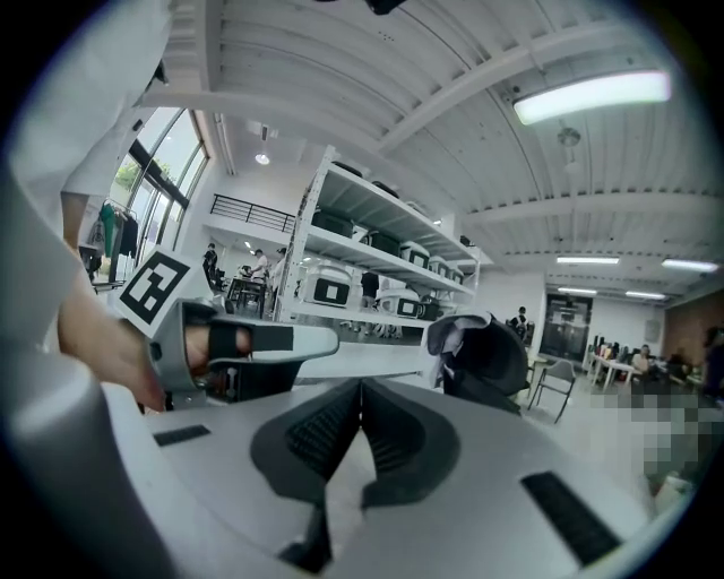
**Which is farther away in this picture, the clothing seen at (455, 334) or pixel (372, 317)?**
It's pixel (372, 317).

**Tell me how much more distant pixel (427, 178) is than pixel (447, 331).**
My estimate is 1.57 m.

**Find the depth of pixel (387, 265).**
Depth: 1.36 m.

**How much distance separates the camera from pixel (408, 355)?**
The camera is 1.71 m from pixel (408, 355).

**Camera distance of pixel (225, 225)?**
I'd estimate 5.20 m.

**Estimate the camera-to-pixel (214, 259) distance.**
I'd say 4.99 m.

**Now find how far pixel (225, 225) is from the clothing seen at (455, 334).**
Around 7.71 m.

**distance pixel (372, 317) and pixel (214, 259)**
About 6.87 m, straight-line.

